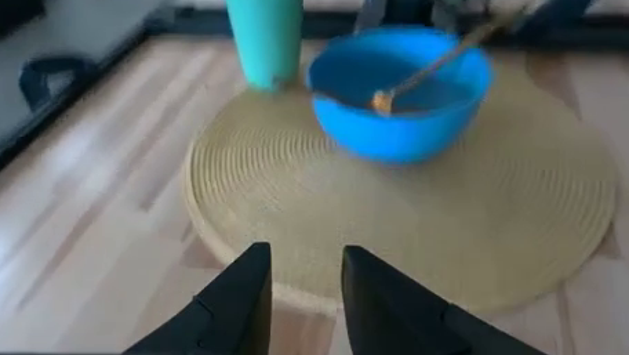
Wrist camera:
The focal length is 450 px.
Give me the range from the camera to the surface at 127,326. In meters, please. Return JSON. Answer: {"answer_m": 0.295}
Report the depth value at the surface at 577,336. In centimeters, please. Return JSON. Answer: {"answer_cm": 28.3}
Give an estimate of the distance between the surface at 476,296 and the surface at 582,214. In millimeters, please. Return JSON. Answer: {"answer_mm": 120}
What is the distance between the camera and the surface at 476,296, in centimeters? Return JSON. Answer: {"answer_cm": 30.4}
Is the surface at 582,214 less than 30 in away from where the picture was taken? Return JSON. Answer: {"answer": true}
